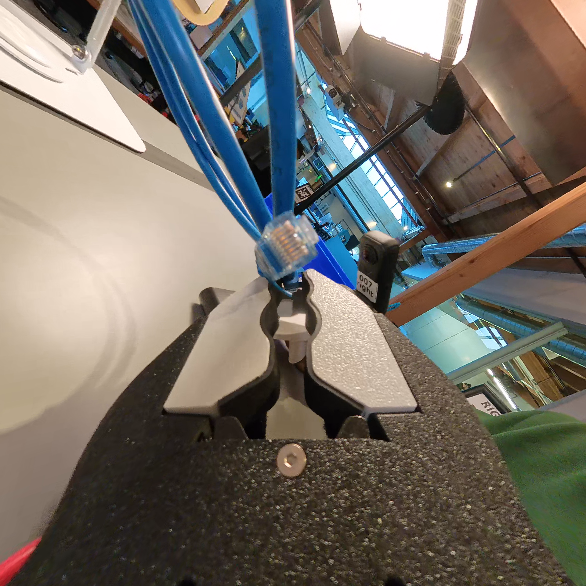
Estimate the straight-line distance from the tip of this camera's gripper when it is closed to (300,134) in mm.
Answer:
5820

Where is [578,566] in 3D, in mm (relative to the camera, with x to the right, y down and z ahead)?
(220, 211, 189)

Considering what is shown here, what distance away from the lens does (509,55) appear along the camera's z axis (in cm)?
168.0

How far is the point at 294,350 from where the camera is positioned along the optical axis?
0.827ft

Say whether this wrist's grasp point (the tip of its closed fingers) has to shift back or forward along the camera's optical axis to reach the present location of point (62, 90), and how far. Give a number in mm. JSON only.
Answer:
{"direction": "forward", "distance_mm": 106}

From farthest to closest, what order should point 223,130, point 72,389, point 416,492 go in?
point 72,389, point 223,130, point 416,492

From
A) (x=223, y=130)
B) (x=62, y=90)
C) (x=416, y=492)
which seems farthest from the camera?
(x=62, y=90)

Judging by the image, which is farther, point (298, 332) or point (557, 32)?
point (557, 32)

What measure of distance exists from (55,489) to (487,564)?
0.14 m

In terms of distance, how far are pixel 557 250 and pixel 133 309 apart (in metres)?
5.01

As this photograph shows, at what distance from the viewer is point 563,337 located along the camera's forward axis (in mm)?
3201

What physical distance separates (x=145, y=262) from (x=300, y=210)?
1.54 metres

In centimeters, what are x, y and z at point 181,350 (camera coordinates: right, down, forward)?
(-3.6, 1.9, 7.9)

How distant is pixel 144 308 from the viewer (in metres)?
0.18

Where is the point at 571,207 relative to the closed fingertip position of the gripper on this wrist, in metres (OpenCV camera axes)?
(1.692, -0.506, 1.350)

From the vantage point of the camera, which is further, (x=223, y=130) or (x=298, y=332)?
(x=298, y=332)

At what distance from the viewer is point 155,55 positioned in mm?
79

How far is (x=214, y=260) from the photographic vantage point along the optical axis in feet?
1.06

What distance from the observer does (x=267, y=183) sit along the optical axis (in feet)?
7.35

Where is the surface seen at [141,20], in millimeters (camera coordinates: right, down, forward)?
(-44, -79, 71)

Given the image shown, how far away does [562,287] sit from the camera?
9.895 feet

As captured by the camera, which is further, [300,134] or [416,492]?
[300,134]

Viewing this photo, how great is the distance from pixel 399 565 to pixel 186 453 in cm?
4.2

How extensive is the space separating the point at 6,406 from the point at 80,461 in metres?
0.09

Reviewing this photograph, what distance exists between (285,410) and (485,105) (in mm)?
4427

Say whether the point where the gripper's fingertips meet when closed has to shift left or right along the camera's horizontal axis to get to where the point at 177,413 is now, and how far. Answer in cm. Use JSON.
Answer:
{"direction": "left", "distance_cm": 2.9}

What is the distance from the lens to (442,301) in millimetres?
1744
